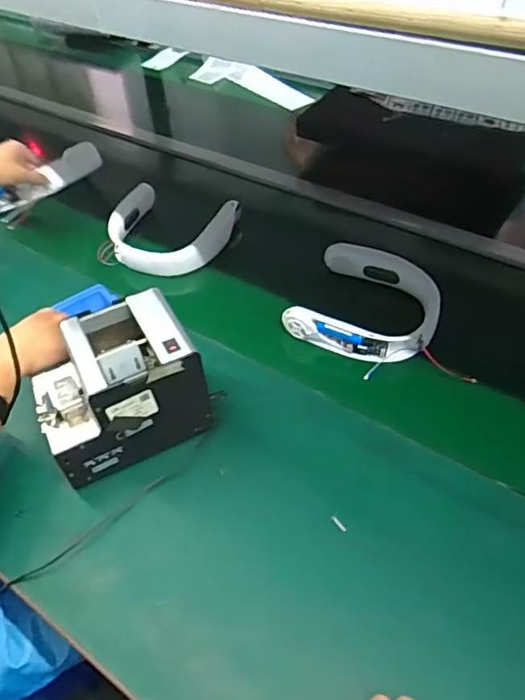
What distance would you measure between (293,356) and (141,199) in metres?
0.449

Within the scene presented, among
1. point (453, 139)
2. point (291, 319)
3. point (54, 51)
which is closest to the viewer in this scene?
point (291, 319)

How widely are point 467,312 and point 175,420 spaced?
819 mm

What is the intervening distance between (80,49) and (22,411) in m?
1.811

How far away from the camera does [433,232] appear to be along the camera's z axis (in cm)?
127.9

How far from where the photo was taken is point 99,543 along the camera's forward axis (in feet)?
1.997

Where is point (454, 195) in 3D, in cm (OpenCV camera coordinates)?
(46.4, -37.3, 132.3)

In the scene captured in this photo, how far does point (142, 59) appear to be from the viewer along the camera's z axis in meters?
1.836

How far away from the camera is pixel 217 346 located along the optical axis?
773 millimetres

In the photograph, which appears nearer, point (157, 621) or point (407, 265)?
point (157, 621)

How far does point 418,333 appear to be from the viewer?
77.5 cm

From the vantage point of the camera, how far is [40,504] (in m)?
0.651

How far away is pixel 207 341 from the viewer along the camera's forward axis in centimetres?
77.8

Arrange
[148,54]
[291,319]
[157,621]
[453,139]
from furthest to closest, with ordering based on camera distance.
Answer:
[148,54] → [453,139] → [291,319] → [157,621]

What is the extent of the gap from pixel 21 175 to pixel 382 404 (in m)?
0.744

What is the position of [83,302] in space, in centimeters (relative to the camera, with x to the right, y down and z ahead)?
(-26.3, -6.9, 80.3)

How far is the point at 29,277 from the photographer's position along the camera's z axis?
3.164ft

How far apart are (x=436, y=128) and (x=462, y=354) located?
53.9cm

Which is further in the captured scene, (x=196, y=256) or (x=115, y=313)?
(x=196, y=256)

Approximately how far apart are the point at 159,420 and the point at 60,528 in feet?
0.540

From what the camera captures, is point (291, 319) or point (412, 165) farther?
point (412, 165)

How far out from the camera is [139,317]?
0.643 meters

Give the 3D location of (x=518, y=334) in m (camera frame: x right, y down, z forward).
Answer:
(0.536, -0.033, 1.147)
